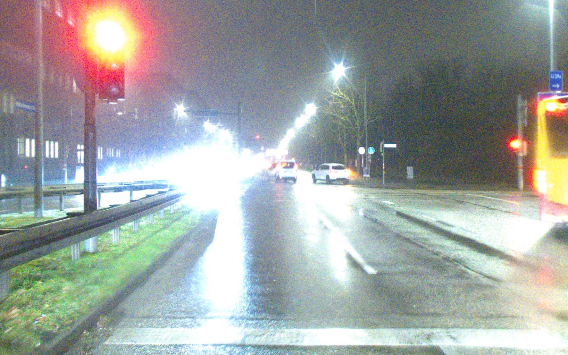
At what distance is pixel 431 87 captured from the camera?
69.0 metres

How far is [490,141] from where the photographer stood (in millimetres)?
55736

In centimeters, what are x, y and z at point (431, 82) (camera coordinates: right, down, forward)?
(1813, -1121, 6862)

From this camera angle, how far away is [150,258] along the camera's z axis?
8295mm

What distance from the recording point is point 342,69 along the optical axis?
174ft

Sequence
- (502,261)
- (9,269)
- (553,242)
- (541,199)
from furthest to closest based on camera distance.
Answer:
(541,199) → (553,242) → (502,261) → (9,269)

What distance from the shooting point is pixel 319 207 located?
779 inches

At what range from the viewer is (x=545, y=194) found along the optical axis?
40.6ft

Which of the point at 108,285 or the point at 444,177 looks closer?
the point at 108,285

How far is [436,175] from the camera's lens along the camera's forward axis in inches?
2178

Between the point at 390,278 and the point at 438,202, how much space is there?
15142 mm

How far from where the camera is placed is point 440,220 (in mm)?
15461

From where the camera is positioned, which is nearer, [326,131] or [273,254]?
[273,254]

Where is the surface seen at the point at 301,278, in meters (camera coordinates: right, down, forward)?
(0.25, 1.34, 7.89)

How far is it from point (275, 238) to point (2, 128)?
4522cm

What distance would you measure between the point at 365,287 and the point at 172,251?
377 centimetres

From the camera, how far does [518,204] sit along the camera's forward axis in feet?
69.2

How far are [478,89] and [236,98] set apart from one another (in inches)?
1044

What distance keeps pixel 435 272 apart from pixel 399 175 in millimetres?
54513

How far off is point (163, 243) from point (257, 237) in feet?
10.1

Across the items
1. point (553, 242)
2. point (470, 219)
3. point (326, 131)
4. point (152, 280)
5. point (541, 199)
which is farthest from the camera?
point (326, 131)

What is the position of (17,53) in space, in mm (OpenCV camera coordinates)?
(-27047, -11974, 56824)
